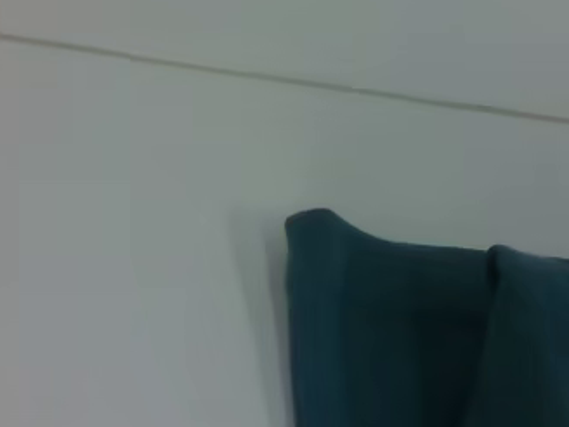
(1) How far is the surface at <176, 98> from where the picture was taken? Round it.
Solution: approx. 0.30 m
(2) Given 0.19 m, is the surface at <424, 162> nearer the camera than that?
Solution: no
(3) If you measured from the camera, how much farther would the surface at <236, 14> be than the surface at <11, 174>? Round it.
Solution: approx. 0.06 m
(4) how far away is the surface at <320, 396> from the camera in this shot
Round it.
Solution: approx. 0.25 m
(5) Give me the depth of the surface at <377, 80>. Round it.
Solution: approx. 0.32 m
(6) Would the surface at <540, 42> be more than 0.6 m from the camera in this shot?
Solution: no
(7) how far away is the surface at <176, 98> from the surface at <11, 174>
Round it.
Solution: approx. 0.06 m
